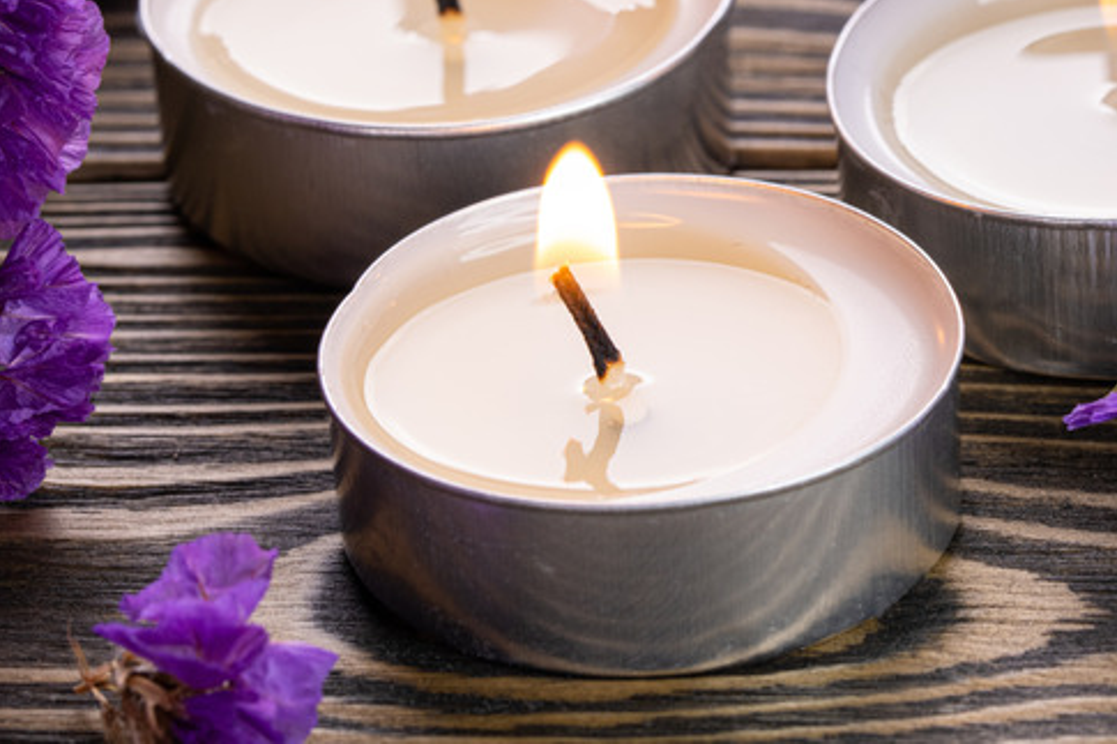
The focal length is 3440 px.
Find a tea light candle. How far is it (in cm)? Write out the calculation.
Pixel: (666, 466)
Edges: (335, 457), (952, 401)
Apparent size = √((952 − 335)² + (457 − 401)²) = 620 px
Real size ≈ 3.8 cm
Depth = focal length × real size / apparent size = 3440 × 3.8 / 620 = 21.1 cm
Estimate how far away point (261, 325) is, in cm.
24.2
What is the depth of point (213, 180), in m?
0.246
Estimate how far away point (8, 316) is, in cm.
21.5
